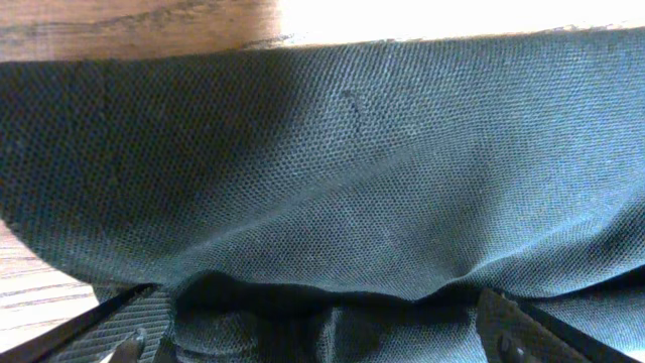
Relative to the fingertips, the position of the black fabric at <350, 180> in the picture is higher.
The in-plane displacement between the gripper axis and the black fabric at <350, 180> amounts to 0.7 cm to the right and 3.9 cm up.
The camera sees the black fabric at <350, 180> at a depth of 7.6 cm.
